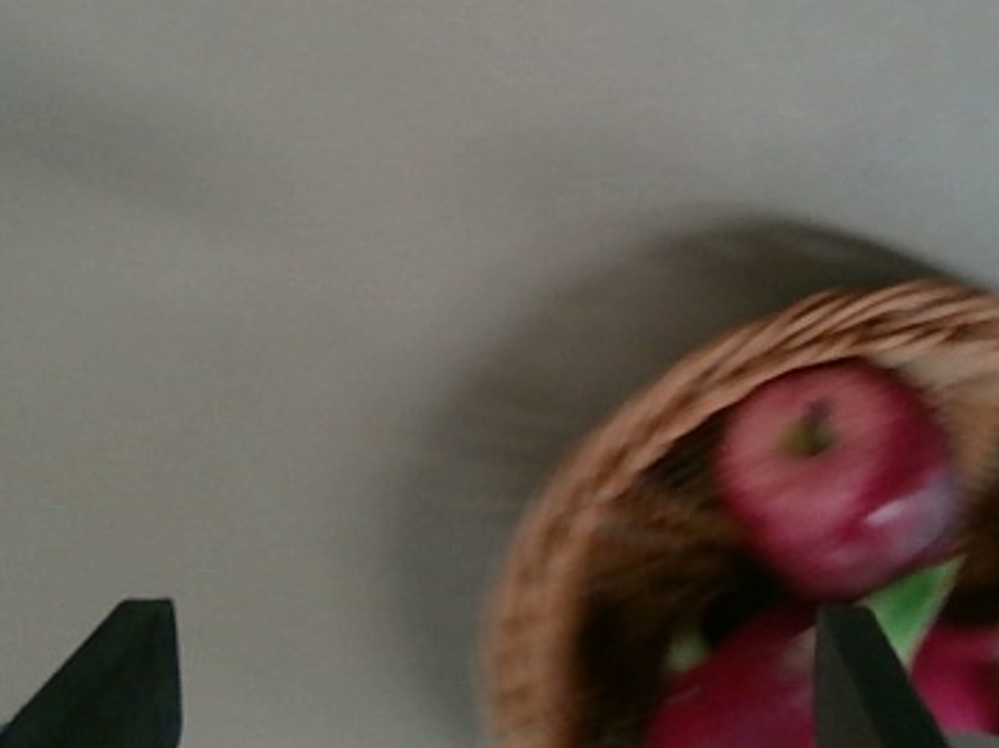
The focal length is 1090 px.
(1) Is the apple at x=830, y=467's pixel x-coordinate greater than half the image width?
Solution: Yes.
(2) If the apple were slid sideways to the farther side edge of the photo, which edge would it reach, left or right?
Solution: Left.
